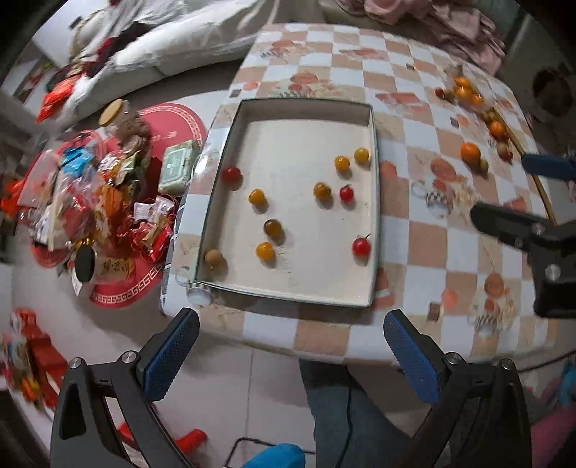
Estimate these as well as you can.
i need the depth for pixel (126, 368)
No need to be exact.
~6 cm.

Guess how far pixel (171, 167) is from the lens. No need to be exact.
~49 cm.

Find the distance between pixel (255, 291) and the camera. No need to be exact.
~27 cm.

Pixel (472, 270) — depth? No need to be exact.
~25 cm.

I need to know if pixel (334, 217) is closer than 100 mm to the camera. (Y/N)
N.

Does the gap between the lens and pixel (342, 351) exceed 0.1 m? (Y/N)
Y.

